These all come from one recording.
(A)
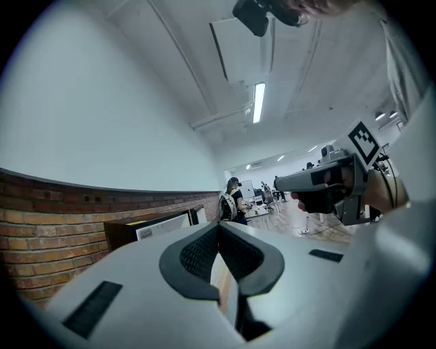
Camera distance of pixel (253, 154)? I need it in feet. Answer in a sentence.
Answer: Pixel (253, 154) has a depth from the camera of 10.9 feet.
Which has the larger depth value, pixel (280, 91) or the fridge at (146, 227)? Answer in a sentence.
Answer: When pixel (280, 91) and the fridge at (146, 227) are compared by camera distance, the farther is pixel (280, 91).
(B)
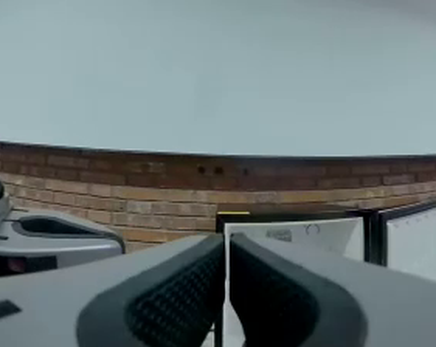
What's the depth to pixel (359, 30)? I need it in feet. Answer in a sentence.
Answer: The distance between the lens and pixel (359, 30) is 3.1 feet.
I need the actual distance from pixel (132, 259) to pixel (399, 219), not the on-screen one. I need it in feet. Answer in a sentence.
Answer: Pixel (132, 259) and pixel (399, 219) sit about 2.4 feet from each other.
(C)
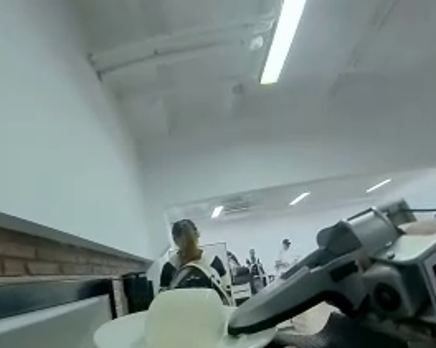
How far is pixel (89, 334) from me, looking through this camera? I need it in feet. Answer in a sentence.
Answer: Measured from the camera, pixel (89, 334) is 0.7 feet away.
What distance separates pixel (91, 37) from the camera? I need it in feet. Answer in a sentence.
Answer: From the viewpoint of this photo, pixel (91, 37) is 6.0 feet away.
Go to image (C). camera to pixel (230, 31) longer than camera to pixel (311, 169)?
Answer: nope
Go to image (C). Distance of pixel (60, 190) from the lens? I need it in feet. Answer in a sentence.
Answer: The estimated depth of pixel (60, 190) from the camera is 2.6 feet.
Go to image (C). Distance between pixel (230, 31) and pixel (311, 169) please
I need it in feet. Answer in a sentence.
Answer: The distance of pixel (230, 31) from pixel (311, 169) is about 7.3 feet.
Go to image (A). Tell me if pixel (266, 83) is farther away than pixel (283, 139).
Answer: nope
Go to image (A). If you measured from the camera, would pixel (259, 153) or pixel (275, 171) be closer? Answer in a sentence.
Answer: When pixel (259, 153) and pixel (275, 171) are compared by distance to the camera, the closer is pixel (259, 153).
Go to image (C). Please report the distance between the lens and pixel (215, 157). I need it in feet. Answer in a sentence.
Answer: The camera is separated from pixel (215, 157) by 11.1 feet.
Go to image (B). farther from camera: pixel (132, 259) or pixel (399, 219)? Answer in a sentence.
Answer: Of pixel (132, 259) and pixel (399, 219), the camera is farther from pixel (399, 219).
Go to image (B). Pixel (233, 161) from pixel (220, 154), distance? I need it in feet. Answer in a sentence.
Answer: Pixel (233, 161) and pixel (220, 154) are 0.5 feet apart.
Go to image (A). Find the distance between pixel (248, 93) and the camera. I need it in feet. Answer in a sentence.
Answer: Relative to the camera, pixel (248, 93) sits at a depth of 4.9 feet.
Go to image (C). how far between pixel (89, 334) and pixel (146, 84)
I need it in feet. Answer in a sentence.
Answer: The distance separating pixel (89, 334) and pixel (146, 84) is roughly 8.5 feet.
